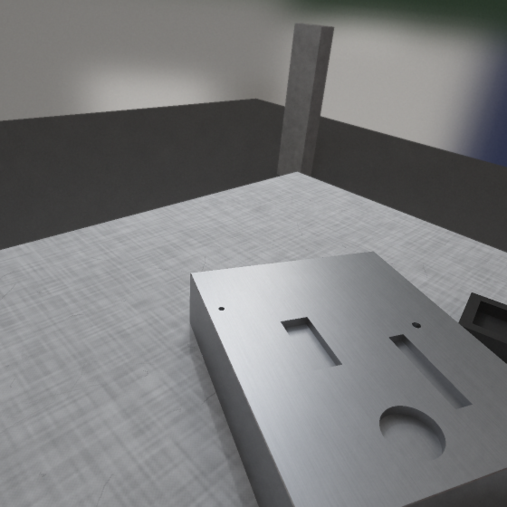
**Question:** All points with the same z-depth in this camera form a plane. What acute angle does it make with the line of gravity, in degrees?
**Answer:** About 29 deg

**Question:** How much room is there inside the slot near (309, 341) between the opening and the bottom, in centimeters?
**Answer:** About 0.6 cm

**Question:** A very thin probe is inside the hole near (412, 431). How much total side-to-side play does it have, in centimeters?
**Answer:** About 3.1 cm

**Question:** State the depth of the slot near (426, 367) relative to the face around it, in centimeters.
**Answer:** About 0.5 cm

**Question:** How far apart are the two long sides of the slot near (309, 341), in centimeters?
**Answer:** About 1.9 cm

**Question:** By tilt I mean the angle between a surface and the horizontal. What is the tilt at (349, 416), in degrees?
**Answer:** About 0 deg

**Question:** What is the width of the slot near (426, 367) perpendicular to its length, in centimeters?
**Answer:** About 1.2 cm

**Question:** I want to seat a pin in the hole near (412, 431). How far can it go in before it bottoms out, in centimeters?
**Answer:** About 0.6 cm

